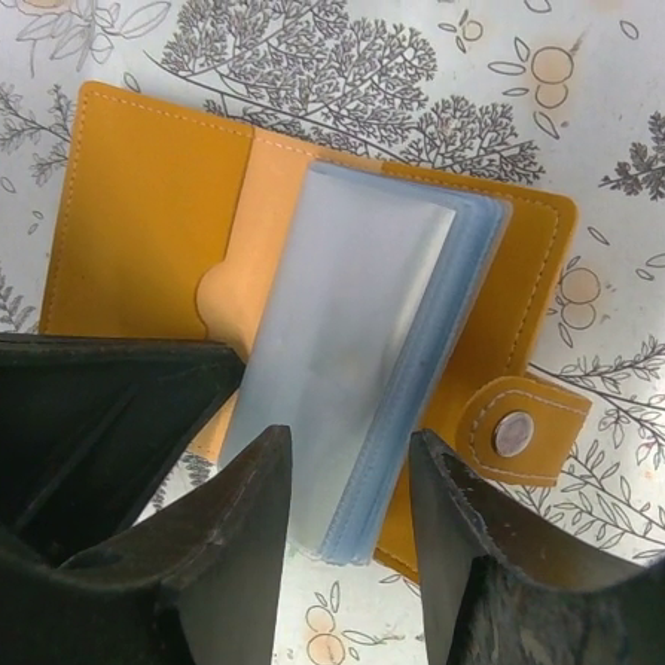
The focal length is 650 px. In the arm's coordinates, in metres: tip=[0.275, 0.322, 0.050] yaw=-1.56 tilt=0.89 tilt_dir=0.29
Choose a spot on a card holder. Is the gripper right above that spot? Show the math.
Card holder: at (182, 186)
Spot straight below the gripper: (369, 434)
Offset right in the picture ~ -0.063 m
Offset up in the picture ~ 0.071 m
Picture right, in the arm's axes = (cos(yaw), sin(yaw)) = (cos(-1.56), sin(-1.56)) = (0.011, -1.000)
Picture up, in the arm's axes = (-sin(yaw), cos(yaw)) = (1.000, 0.011)
Move = offset right * picture right + offset up * picture up = -0.063 * (0.011, -1.000) + 0.071 * (1.000, 0.011) = (0.070, 0.064) m
New position = tip + move = (0.275, 0.322) + (0.070, 0.064) = (0.345, 0.386) m
Distance to move = sqrt(0.070**2 + 0.064**2) = 0.095 m
Lined up (within 0.02 m)? 0.095 >= 0.02, so no
